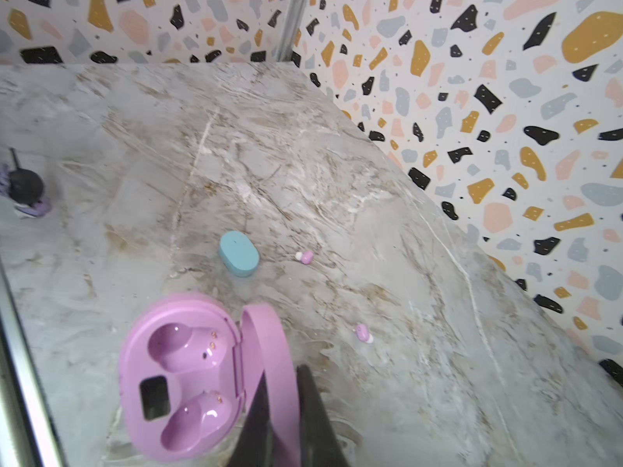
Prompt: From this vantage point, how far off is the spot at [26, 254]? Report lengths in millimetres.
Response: 251mm

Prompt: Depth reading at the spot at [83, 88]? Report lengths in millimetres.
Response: 403mm

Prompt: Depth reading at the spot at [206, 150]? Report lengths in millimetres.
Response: 438mm

